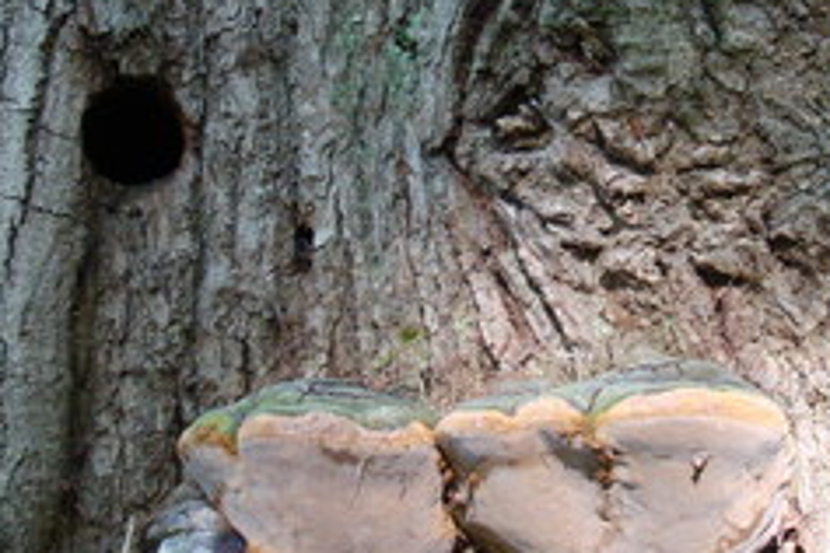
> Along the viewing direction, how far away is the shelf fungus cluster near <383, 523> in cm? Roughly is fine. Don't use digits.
seventy-eight centimetres
